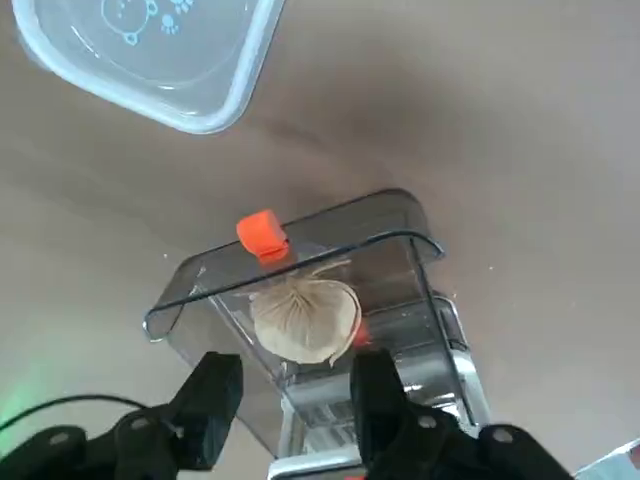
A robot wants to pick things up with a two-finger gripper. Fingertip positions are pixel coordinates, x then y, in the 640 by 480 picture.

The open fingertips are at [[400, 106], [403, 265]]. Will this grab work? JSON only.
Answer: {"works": false, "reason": "off_balance"}

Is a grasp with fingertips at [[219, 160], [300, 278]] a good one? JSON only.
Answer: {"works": true}

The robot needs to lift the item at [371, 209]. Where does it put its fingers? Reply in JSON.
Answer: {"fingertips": [[210, 225], [250, 289]]}

